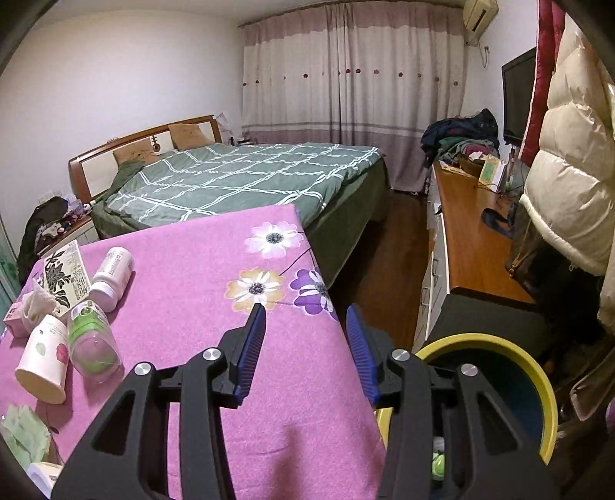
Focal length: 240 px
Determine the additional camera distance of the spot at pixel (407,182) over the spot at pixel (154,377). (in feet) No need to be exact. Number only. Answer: 8
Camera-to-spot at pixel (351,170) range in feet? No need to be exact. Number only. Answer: 4
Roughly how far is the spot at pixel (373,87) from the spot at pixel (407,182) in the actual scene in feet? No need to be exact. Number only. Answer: 4
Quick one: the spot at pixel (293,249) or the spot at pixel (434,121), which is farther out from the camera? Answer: spot at pixel (434,121)
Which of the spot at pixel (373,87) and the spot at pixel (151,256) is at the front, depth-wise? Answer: spot at pixel (151,256)
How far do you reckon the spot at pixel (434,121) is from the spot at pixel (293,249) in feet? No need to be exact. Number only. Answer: 9
